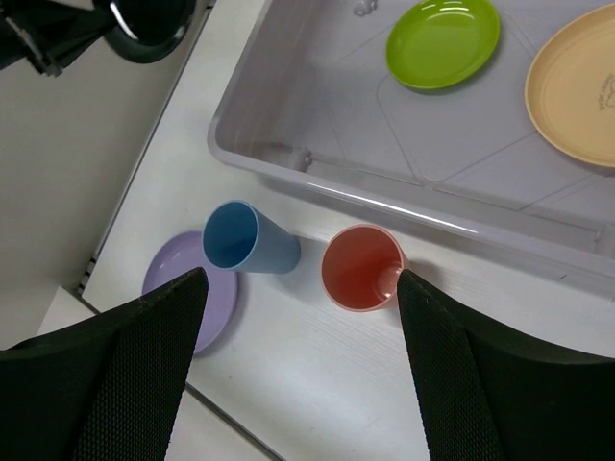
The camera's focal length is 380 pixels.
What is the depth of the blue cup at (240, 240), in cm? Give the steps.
Actual size: about 12.7 cm
Edges: (208, 218), (285, 272)
Size in the image = sqrt((285 - 208)^2 + (272 - 218)^2) = 94 px
Distance from the camera = focal length * actual size / size in the image = 380 * 12.7 / 94 = 51.3 cm
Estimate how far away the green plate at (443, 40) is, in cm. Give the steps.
Actual size: about 14.9 cm
Edges: (386, 44), (496, 44)
Size in the image = 496 - 386 = 110 px
Distance from the camera = focal length * actual size / size in the image = 380 * 14.9 / 110 = 51.5 cm
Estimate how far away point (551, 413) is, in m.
0.055
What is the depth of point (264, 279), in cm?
56.6
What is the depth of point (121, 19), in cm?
39.3
